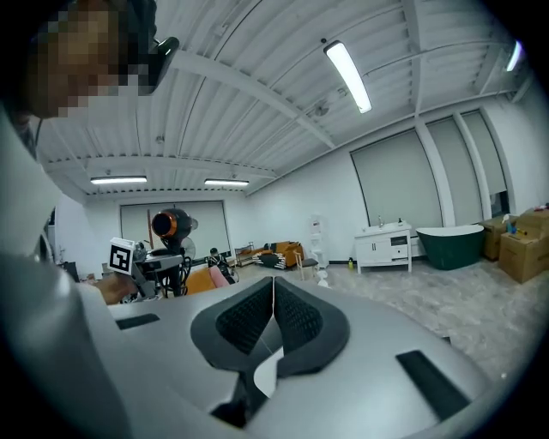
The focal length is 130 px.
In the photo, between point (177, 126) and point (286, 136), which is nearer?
point (177, 126)

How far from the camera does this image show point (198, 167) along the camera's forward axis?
2.372 m

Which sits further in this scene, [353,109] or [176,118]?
[353,109]

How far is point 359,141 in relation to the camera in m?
2.427

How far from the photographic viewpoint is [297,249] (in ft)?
11.433

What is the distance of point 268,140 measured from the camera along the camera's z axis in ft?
7.573

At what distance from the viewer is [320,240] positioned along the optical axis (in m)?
2.999

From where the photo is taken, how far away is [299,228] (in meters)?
3.624

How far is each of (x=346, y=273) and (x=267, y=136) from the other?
3.088 metres

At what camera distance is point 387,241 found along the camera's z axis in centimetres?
183.3

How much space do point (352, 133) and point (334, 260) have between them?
2.961 metres

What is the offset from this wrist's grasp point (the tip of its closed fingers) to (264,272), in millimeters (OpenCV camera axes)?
(-302, 1411, 3223)

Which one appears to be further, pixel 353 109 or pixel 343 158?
pixel 343 158

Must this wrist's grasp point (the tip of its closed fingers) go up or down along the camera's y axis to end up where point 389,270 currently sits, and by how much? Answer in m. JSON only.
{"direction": "down", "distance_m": 0.926}

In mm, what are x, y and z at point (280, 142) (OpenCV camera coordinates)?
(82, -1562, 2481)

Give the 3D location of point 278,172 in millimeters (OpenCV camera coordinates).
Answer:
(66, -1336, 3726)

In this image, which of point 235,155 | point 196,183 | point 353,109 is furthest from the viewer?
point 196,183

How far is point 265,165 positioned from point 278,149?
0.732 metres

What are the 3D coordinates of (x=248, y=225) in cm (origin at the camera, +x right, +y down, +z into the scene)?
(-106.8, 31.2, 491.5)

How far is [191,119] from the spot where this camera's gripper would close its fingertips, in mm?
2259

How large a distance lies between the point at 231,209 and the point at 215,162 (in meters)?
2.194

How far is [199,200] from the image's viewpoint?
3.875 meters

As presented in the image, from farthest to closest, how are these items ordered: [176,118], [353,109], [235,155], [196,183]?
[196,183], [235,155], [353,109], [176,118]

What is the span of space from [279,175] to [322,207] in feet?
5.101

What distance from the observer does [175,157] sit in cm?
203.6

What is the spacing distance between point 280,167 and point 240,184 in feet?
4.173

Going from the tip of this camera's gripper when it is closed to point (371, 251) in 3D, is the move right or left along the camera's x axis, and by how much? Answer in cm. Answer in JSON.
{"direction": "right", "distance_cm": 175.0}
